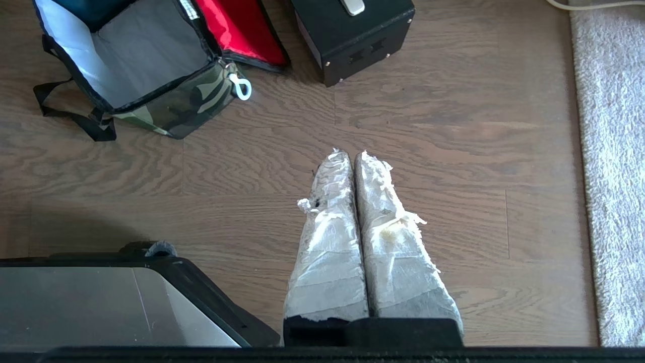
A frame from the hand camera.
* **the rug at column 610, row 166 camera range:** 601 millimeters
* **the spot at pixel column 88, row 146 z distance from camera:** 663 millimeters
* **the spot at pixel column 238, row 207 camera range:** 633 millimeters
* **lens-to-spot at pixel column 562, row 261 distance:** 594 millimeters
* **camera-to-spot at pixel column 616, row 96 distance:** 606 millimeters
